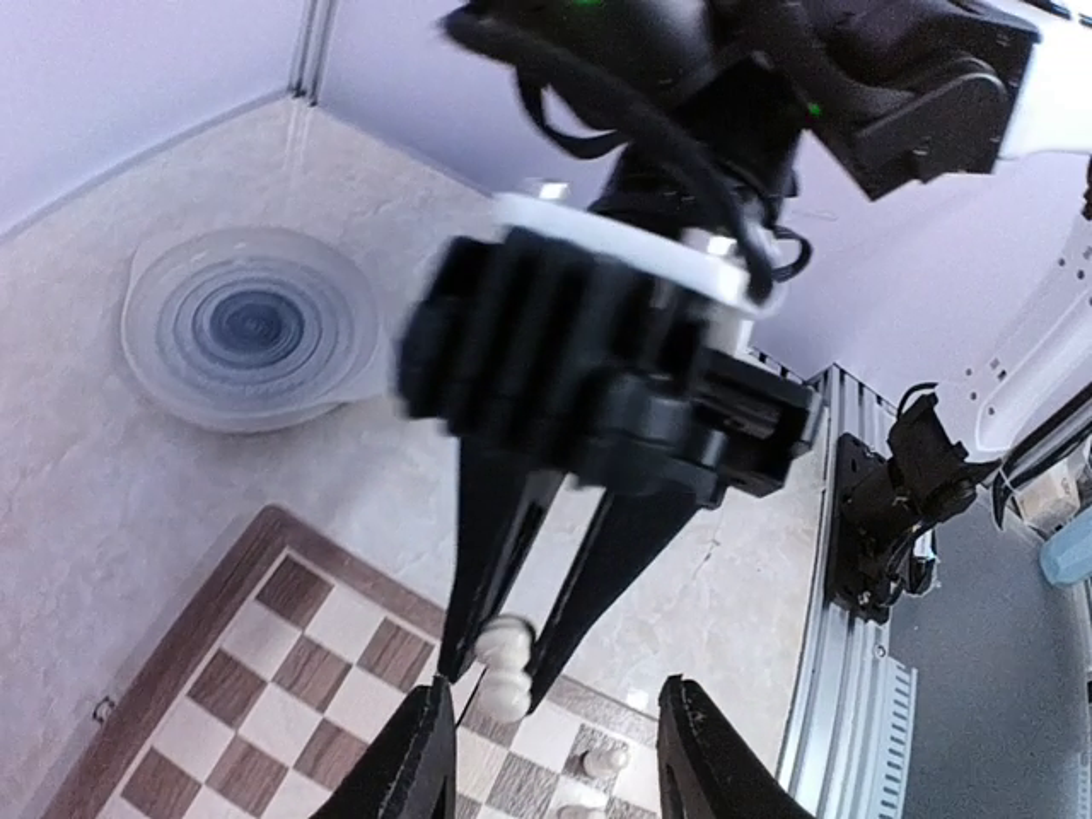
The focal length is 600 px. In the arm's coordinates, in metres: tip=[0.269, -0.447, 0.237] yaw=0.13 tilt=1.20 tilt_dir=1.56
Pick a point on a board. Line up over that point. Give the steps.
Board: pixel (224, 685)
Where the gripper would land: (403, 793)
Error right in the image ≈ -0.092 m
Error up in the image ≈ 0.035 m
Image right, in the arm's axes = (cos(yaw), sin(yaw)) = (cos(0.13), sin(0.13)) = (0.992, 0.130)
Image up, in the arm's axes = (-sin(yaw), cos(yaw)) = (-0.130, 0.992)
Move = error right × image right + error up × image up = -0.092 × (0.992, 0.130) + 0.035 × (-0.130, 0.992) = (-0.096, 0.023) m
Goal = tip + move = (0.269, -0.447) + (-0.096, 0.023) = (0.173, -0.424) m
Distance to move = √((-0.096)² + 0.023²) = 0.099 m
Lined up to begin with (within 0.02 m)? 0.099 ≥ 0.02, so no
